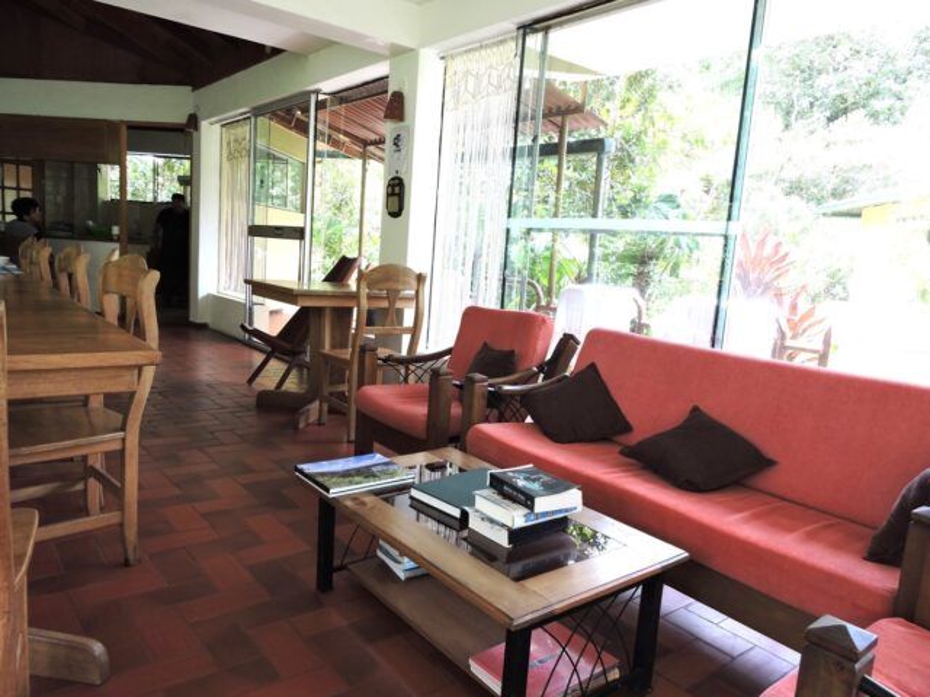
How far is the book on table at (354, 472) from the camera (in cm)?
202.1
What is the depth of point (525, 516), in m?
1.615
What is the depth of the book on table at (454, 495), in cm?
180.5
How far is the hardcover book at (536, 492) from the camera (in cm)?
166.1
